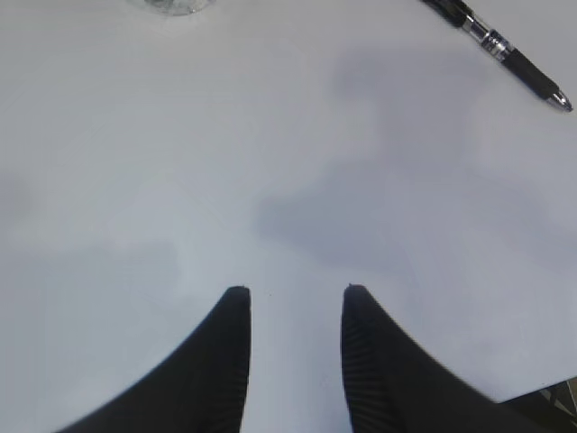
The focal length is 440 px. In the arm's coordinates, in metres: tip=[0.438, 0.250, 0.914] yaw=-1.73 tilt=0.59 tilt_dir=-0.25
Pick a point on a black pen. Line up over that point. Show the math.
Black pen: at (521, 68)
Going straight down, the gripper lands at: (278, 309)
Offset right in the picture ≈ 0.155 m
Offset up in the picture ≈ 0.153 m
Picture right, in the arm's axes = (cos(yaw), sin(yaw)) = (cos(-1.73), sin(-1.73)) = (-0.159, -0.987)
Picture up, in the arm's axes = (-sin(yaw), cos(yaw)) = (0.987, -0.159)
Move = offset right × picture right + offset up × picture up = 0.155 × (-0.159, -0.987) + 0.153 × (0.987, -0.159) = (0.126, -0.177) m
New position = tip + move = (0.438, 0.250) + (0.126, -0.177) = (0.564, 0.073) m
Length of the move = √(0.126² + (-0.177)²) = 0.217 m
Already lined up (within 0.02 m)? 0.217 ≥ 0.02, so no
